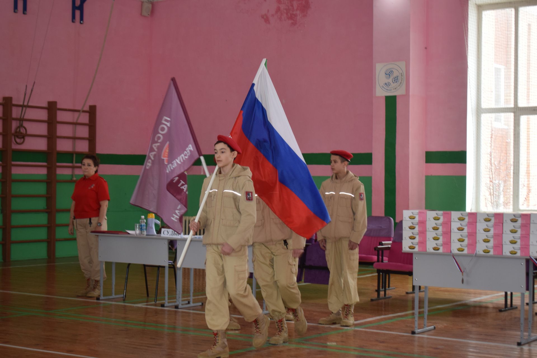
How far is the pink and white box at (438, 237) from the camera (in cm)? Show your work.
Edge pixels: (426, 236), (450, 237)
Real size ≈ 19.7 cm
Apparent size = √((450 − 426)² + (237 − 236)²) = 24 px
Focal length ≈ 660 px
Depth = focal length × real size ÷ apparent size = 660 × 19.7 ÷ 24 = 541.8 cm
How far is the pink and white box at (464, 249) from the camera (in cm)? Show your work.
Edge pixels: (451, 247), (475, 248)
Real size ≈ 19.8 cm
Apparent size = √((475 − 451)² + (248 − 247)²) = 24 px
Depth = focal length × real size ÷ apparent size = 660 × 19.8 ÷ 24 = 544.5 cm
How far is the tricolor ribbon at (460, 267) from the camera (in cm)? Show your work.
Edge pixels: (452, 252), (462, 284)
Real size ≈ 27.2 cm
Apparent size = √((462 − 452)² + (284 − 252)²) = 34 px
Depth = focal length × real size ÷ apparent size = 660 × 27.2 ÷ 34 = 528.0 cm
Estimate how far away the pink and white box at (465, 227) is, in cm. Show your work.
Edge pixels: (451, 227), (476, 227)
Real size ≈ 20.0 cm
Apparent size = 476 − 451 = 25 px
Depth = focal length × real size ÷ apparent size = 660 × 20.0 ÷ 25 = 528.0 cm
